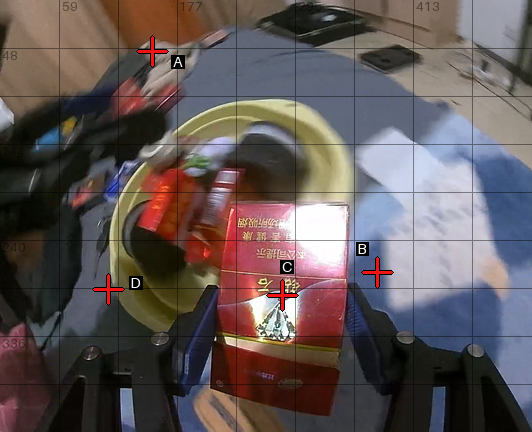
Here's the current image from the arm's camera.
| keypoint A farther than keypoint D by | 19cm |
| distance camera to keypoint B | 20cm |
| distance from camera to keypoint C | 10cm |
